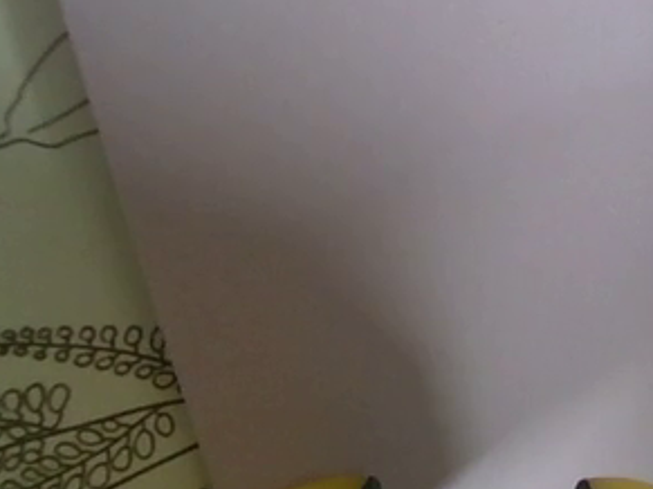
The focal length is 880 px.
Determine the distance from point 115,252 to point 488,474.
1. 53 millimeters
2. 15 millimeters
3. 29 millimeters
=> 1
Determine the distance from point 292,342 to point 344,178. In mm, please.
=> 17 millimeters
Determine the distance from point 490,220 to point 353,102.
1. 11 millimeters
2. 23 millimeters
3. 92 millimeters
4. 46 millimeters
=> 2
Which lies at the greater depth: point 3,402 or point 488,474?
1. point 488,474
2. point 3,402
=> 1
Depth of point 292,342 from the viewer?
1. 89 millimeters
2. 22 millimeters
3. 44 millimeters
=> 1
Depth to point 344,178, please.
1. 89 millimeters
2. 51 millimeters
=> 1
